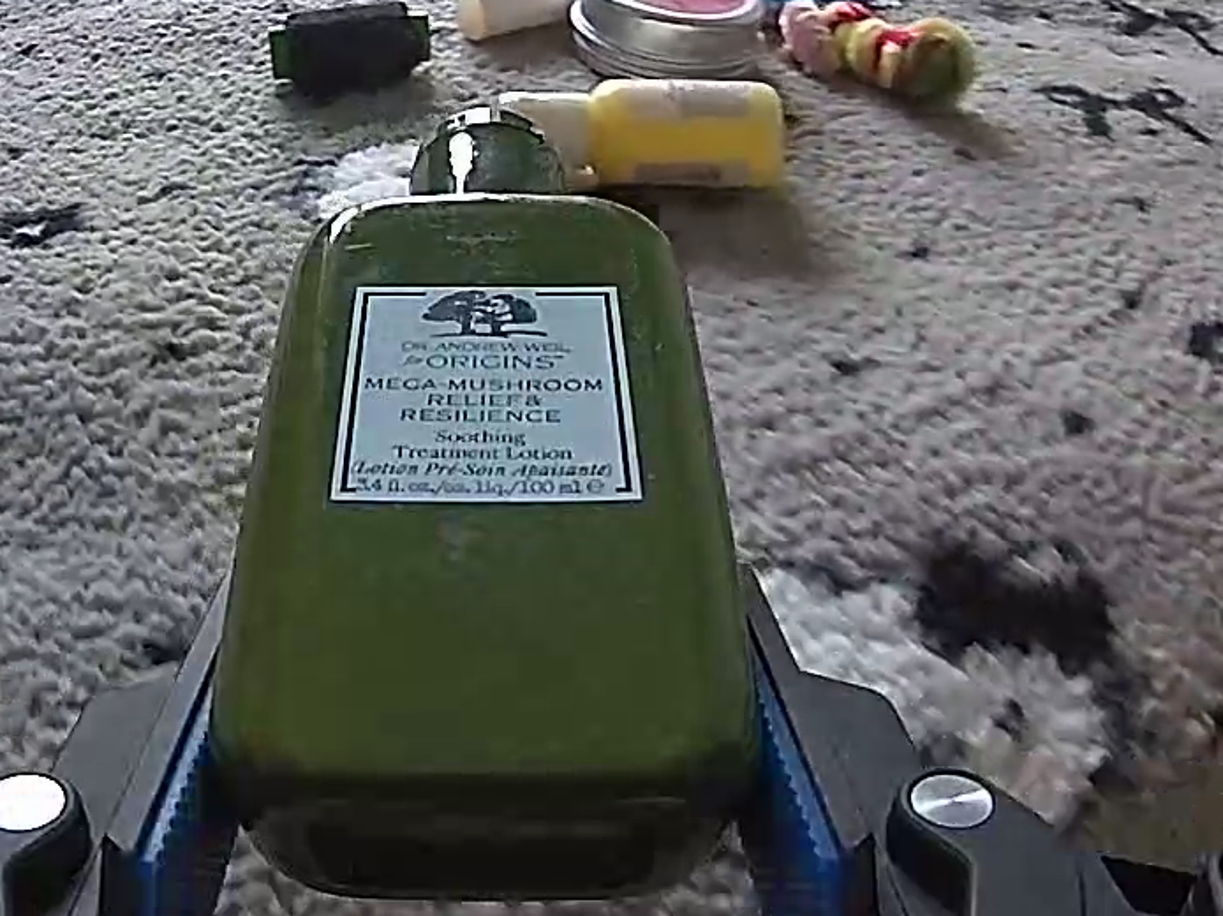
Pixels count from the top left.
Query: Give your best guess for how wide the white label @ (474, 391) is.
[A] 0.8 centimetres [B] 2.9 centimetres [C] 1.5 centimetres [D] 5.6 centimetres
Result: [B] 2.9 centimetres
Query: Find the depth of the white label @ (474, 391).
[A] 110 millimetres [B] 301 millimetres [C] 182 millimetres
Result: [A] 110 millimetres
